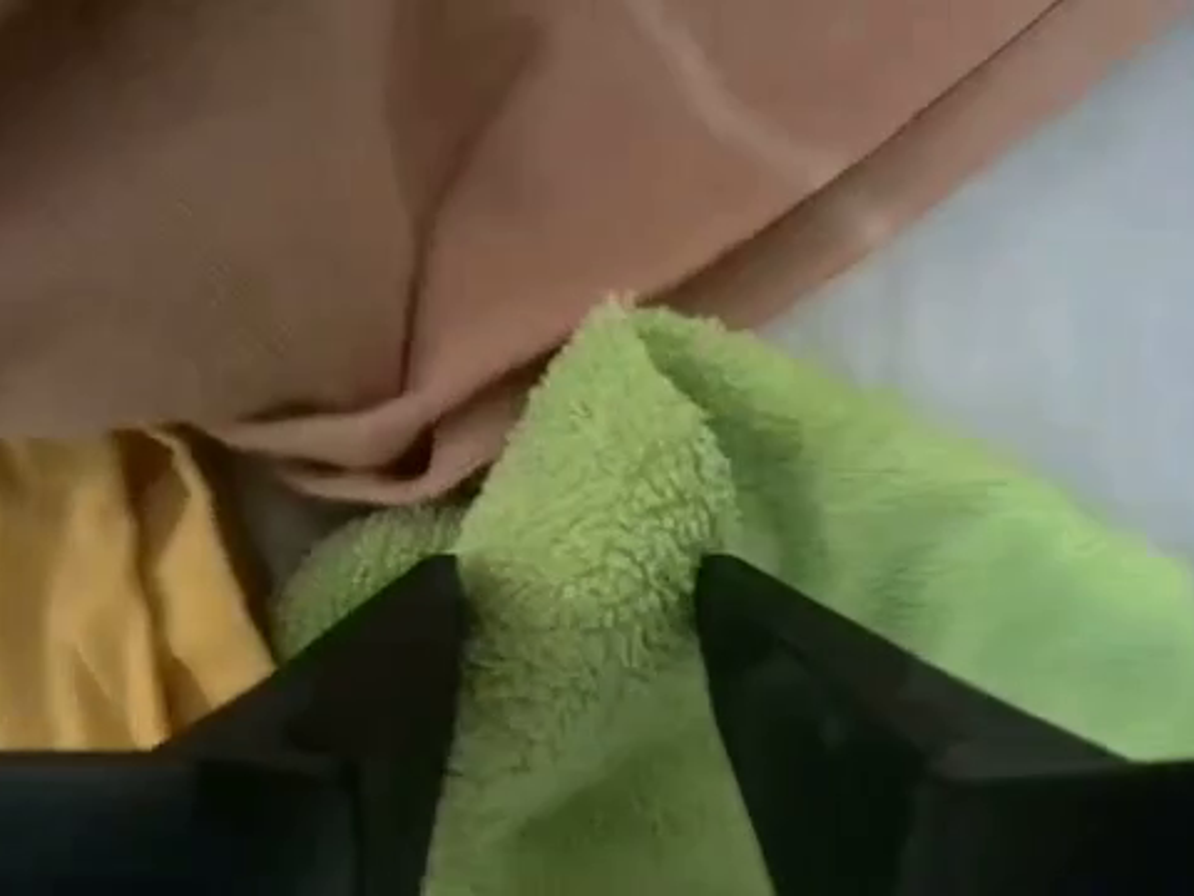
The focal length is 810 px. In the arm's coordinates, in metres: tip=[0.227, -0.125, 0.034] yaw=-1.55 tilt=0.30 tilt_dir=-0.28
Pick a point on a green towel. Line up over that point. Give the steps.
Green towel: pixel (595, 598)
Spot straight below the gripper: (590, 595)
Error right in the picture ~ -0.002 m
Error up in the picture ~ 0.004 m
Picture right, in the arm's axes = (cos(yaw), sin(yaw)) = (cos(-1.55), sin(-1.55)) = (0.021, -1.000)
Picture up, in the arm's axes = (-sin(yaw), cos(yaw)) = (1.000, 0.021)
Move = error right * picture right + error up * picture up = -0.002 * (0.021, -1.000) + 0.004 * (1.000, 0.021) = (0.004, 0.002) m
Goal = tip + move = (0.227, -0.125) + (0.004, 0.002) = (0.231, -0.123) m
Length of the move = sqrt(0.004**2 + 0.002**2) = 0.004 m
Already lined up (within 0.02 m)? 0.004 < 0.02, so yes
